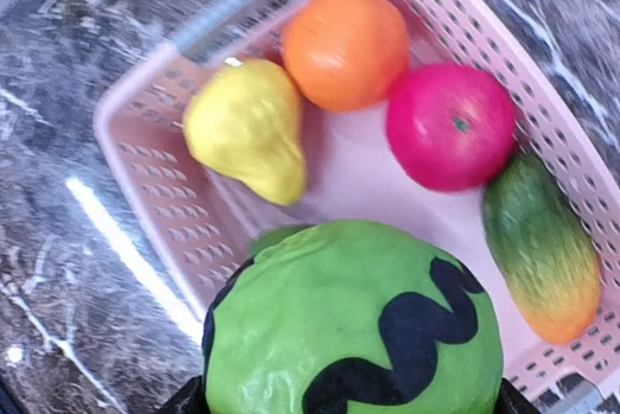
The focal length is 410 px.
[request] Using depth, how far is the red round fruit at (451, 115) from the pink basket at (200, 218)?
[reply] 16.1 cm.
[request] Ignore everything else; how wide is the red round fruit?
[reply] 6.9 cm.
